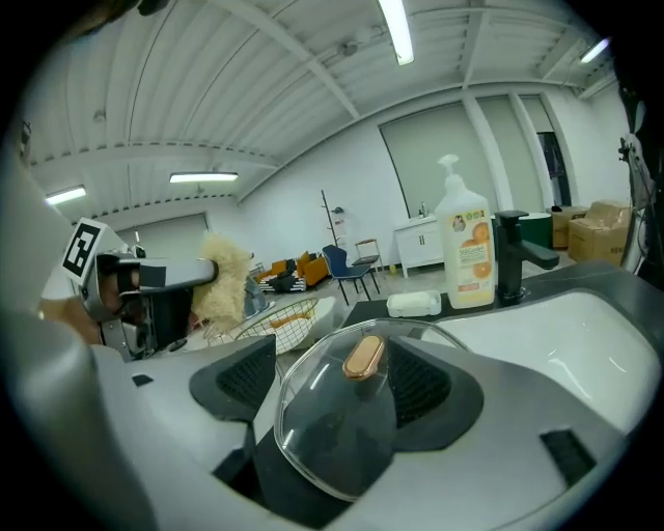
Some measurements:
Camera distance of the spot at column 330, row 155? The camera is separated from the spot at column 330, row 155 by 105.1 in.
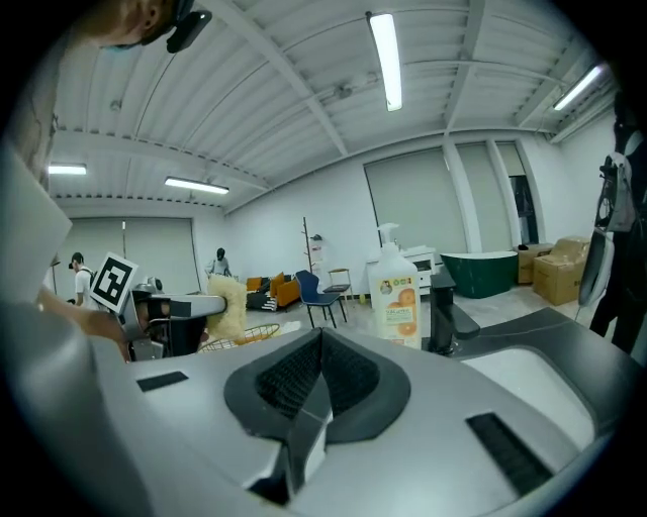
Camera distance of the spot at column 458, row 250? The camera is separated from the spot at column 458, row 250 by 84.7 in.
